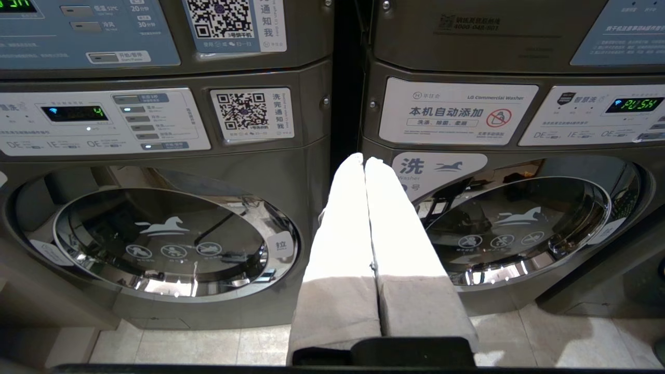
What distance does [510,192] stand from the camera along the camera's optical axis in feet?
2.093

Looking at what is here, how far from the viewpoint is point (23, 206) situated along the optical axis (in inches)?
23.06

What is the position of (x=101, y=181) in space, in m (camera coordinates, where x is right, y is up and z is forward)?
(-0.373, 0.013, 0.549)

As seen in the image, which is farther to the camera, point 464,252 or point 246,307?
point 246,307

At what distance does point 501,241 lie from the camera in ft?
2.547

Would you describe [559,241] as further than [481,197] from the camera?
Yes

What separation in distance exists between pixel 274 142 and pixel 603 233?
767mm

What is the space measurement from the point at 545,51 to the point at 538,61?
13 mm

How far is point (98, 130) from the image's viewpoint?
17.43 inches

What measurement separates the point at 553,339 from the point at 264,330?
0.999 meters

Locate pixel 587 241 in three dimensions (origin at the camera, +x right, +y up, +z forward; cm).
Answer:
(59.4, -12.3, 78.9)

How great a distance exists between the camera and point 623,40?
37.9 cm

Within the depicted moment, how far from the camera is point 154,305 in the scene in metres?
0.955

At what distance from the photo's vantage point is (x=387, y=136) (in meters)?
0.501

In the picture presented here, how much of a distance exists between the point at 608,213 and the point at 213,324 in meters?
1.124

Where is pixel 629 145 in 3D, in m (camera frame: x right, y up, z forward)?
(0.459, 0.067, 0.524)

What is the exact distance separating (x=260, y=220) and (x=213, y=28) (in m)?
0.379

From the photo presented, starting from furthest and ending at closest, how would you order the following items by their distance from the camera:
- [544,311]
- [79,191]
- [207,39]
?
[544,311], [79,191], [207,39]

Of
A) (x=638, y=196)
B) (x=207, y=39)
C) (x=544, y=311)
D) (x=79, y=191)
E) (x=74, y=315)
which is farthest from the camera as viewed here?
(x=544, y=311)

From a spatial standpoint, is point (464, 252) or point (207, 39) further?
point (464, 252)

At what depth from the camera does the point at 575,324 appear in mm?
1204

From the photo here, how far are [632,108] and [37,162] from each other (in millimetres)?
833

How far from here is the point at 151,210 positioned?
63.5cm
